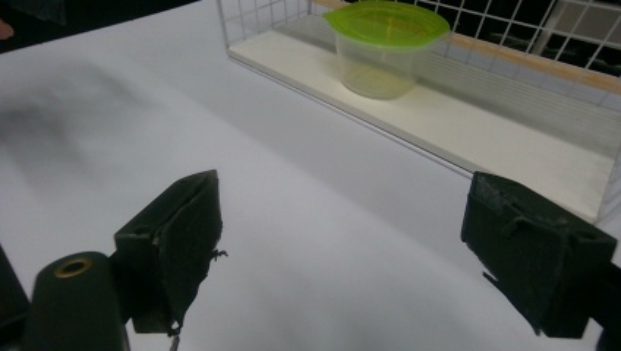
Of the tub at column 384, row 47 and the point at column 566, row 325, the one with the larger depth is the tub at column 384, row 47.
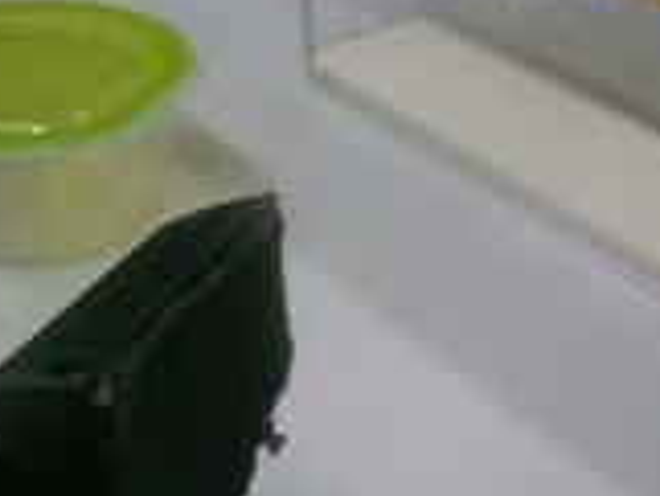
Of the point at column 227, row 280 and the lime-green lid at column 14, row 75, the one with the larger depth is the lime-green lid at column 14, row 75.
